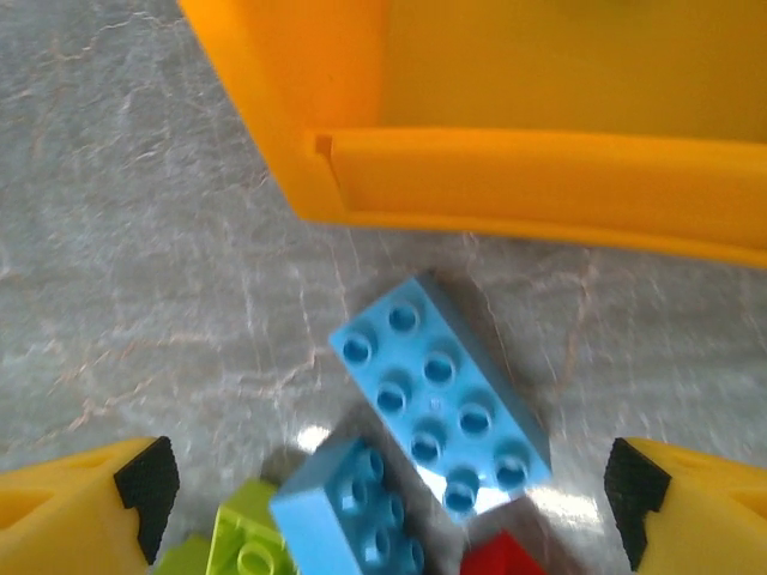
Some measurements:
Q: If the picture were rotated 90 degrees clockwise, would the lime brick seen at (246, 545) appear above or below the light blue brick seen at (442, 409)?
A: above
Q: Keeping the light blue brick seen at (442, 409) visible while masking the lime brick seen at (246, 545), from which side of the image should a card slide in: left or right?
A: left
